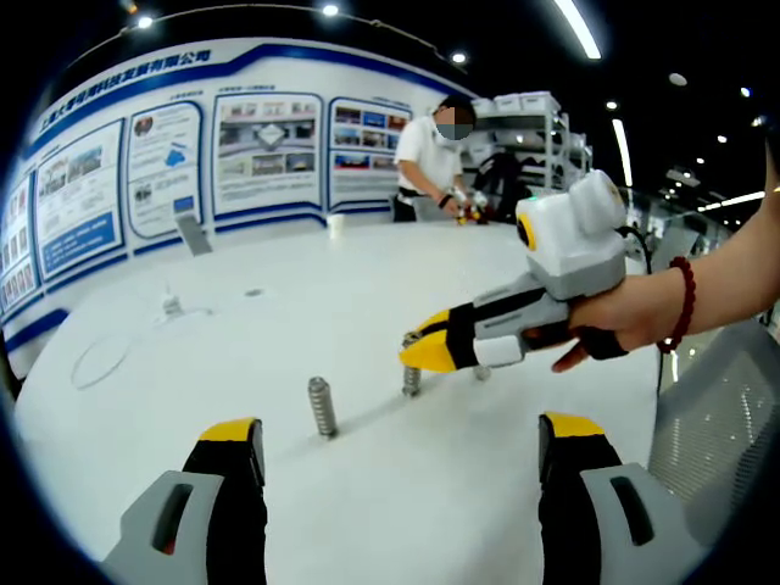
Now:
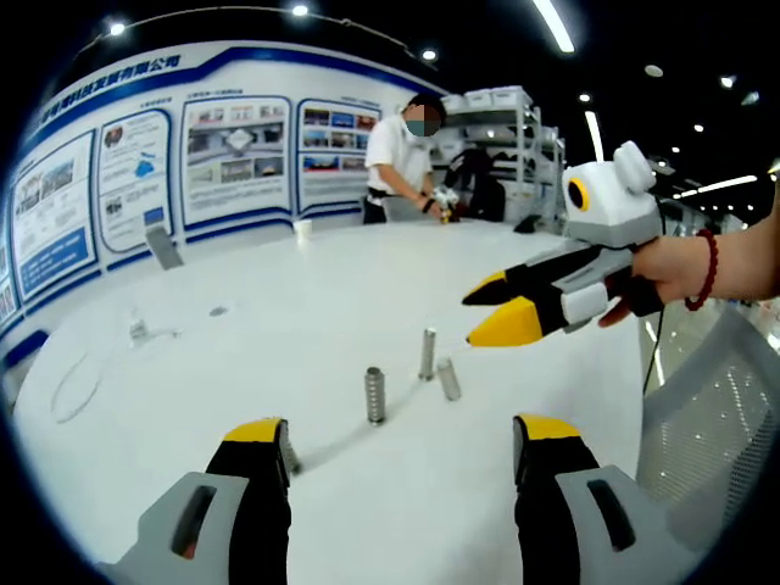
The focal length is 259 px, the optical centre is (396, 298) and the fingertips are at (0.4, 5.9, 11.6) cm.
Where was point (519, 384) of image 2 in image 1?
[543, 377]
